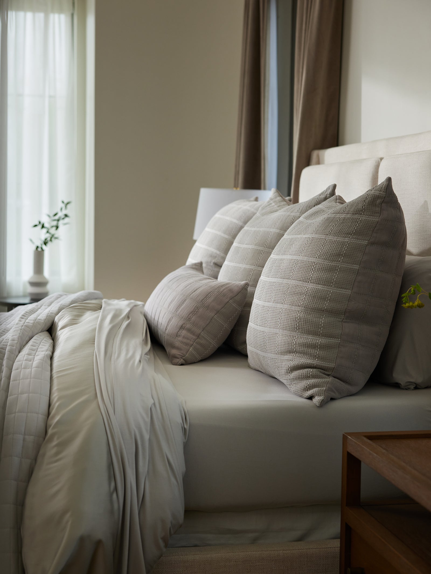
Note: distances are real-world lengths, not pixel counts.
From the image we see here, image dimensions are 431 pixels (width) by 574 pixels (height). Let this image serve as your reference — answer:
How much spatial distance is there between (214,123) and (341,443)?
3.19m

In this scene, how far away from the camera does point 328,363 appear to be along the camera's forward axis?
1294 mm

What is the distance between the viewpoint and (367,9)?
245cm

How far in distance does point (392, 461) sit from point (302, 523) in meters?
0.44

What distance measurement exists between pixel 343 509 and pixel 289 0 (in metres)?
3.05

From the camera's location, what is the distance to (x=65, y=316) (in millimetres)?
1942

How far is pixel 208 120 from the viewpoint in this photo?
4008 millimetres

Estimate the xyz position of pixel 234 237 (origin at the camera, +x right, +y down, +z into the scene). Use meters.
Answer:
(0.08, -0.21, 2.28)

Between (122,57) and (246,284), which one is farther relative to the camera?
(122,57)

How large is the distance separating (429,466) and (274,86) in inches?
114

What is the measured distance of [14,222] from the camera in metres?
4.29

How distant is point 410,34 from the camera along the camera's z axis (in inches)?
82.5

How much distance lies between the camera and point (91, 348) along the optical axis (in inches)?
59.0

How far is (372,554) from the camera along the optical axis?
101 cm

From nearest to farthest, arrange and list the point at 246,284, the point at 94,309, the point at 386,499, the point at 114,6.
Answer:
1. the point at 386,499
2. the point at 246,284
3. the point at 94,309
4. the point at 114,6

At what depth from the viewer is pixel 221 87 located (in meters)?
4.00

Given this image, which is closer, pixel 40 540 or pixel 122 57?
pixel 40 540

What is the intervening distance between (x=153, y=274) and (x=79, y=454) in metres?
3.01

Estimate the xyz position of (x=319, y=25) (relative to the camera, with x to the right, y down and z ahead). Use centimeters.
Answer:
(51, -129, 264)

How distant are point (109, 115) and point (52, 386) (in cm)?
298

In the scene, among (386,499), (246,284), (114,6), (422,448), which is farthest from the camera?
(114,6)

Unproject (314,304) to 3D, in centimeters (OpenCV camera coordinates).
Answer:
(25, 4, 133)

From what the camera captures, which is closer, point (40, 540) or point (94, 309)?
point (40, 540)
